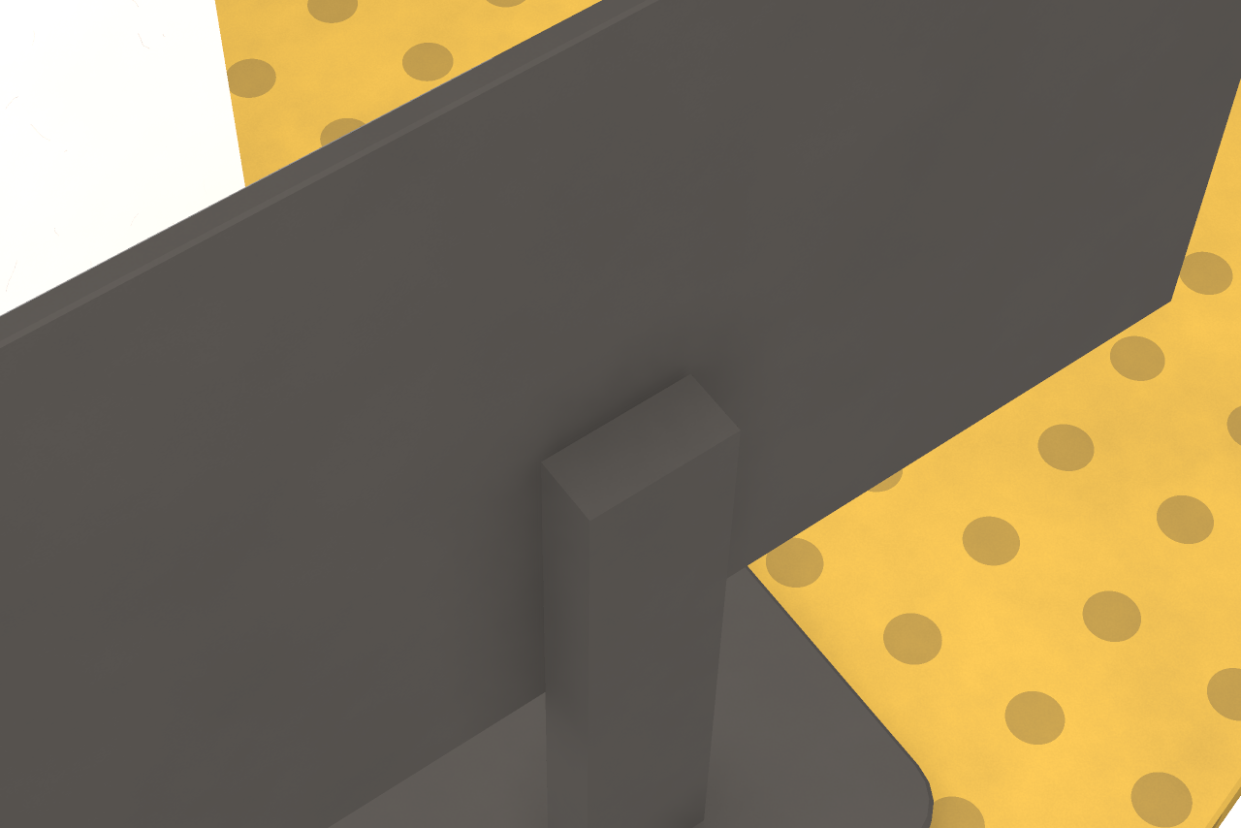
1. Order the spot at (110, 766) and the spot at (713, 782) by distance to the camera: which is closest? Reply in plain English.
The spot at (110, 766) is the nearer one.
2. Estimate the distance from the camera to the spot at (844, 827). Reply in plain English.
It's roughly 102.1 centimeters from the lens.
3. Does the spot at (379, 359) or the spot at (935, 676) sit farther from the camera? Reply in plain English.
My answer is the spot at (935, 676).
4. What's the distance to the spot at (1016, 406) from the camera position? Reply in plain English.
The camera is 114.2 centimeters from the spot at (1016, 406).
